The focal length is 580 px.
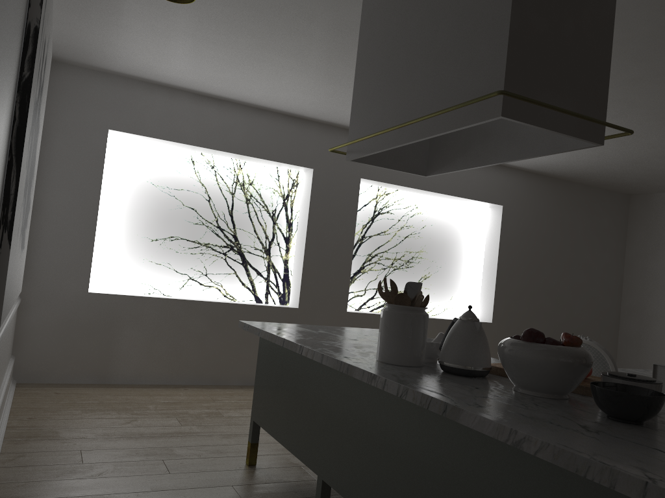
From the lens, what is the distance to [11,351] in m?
3.97

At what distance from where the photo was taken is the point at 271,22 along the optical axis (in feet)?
10.5

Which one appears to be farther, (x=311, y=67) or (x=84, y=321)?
(x=84, y=321)

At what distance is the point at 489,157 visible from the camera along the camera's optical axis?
2.15 metres

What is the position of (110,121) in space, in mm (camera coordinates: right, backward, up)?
(-1710, -4429, 981)

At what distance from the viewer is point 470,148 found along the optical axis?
7.41ft

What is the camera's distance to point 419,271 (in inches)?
244

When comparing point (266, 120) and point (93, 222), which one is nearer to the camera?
point (93, 222)

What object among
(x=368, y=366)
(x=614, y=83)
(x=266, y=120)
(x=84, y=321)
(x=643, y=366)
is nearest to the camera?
(x=368, y=366)

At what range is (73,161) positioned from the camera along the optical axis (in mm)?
4314

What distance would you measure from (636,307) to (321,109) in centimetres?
461

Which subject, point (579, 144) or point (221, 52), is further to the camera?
point (221, 52)

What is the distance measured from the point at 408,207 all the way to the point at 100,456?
410cm

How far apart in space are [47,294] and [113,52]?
1.81 meters

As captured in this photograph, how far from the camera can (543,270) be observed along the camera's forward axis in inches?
254

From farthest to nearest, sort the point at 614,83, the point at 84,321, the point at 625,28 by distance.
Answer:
the point at 84,321
the point at 614,83
the point at 625,28

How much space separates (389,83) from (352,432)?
1263mm

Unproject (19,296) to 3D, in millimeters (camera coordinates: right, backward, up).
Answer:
(-2232, -4112, -341)

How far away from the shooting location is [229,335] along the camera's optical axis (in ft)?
15.9

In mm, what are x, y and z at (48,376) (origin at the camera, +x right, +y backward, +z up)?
(-2097, -4250, -942)

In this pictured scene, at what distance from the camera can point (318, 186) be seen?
17.1ft

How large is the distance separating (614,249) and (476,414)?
6410mm

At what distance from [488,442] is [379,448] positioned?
52cm
